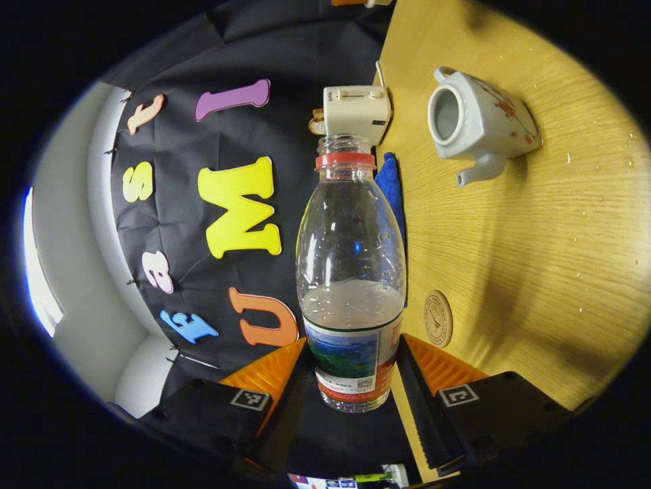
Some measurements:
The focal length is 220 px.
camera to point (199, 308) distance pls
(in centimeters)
77.8 centimeters.
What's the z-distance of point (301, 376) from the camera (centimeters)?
9.7 centimeters.
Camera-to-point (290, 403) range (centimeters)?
7.0 centimeters.
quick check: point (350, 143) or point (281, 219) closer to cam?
Point (350, 143).
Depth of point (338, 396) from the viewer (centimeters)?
10.7 centimeters.
